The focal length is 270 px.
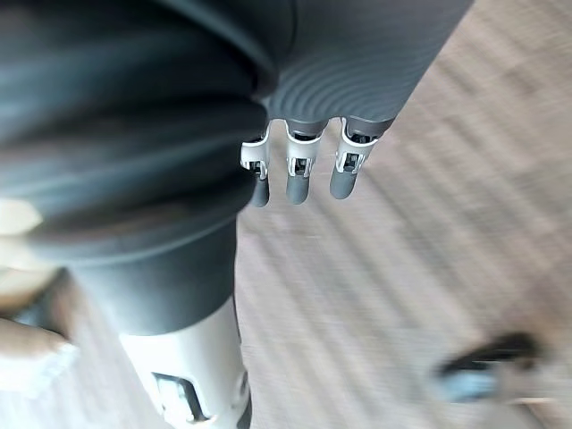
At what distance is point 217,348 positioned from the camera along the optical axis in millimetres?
63

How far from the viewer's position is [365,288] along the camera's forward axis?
0.612 m

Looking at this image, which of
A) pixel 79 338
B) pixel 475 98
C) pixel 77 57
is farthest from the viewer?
pixel 79 338

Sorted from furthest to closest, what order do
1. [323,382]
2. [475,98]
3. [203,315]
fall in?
[323,382] → [475,98] → [203,315]

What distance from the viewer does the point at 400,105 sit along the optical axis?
10.2 cm

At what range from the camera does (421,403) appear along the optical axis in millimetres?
553

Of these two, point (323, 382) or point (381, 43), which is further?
point (323, 382)

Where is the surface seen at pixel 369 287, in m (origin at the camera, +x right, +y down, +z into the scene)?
(0.201, 0.139, 0.608)

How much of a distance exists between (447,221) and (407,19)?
57.4cm

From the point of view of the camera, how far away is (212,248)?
0.201 ft

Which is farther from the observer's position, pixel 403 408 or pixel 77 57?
pixel 403 408

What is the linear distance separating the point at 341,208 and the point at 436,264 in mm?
228

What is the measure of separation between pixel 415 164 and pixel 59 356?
154.9 centimetres

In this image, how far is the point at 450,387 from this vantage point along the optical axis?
0.532 m

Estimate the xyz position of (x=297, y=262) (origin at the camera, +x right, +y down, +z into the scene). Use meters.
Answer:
(0.043, 0.094, 0.689)

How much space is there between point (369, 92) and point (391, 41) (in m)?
0.016

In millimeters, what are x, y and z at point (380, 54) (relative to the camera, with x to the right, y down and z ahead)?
(25, -44, 69)

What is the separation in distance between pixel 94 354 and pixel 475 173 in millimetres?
1370

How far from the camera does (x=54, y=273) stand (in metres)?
1.138

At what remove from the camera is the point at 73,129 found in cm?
3.8

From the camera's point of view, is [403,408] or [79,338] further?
[79,338]

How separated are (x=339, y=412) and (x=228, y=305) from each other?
2.346 ft

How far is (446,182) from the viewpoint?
54.9 centimetres
